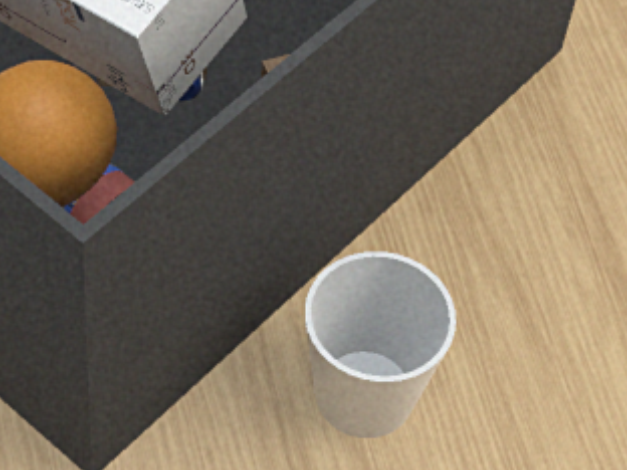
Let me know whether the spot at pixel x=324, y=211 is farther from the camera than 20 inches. yes
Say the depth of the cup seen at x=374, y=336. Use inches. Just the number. 40.7
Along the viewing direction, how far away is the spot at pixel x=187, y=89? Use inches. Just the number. 38.8
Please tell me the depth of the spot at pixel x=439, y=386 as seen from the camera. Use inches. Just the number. 40.9
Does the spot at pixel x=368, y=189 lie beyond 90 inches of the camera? no
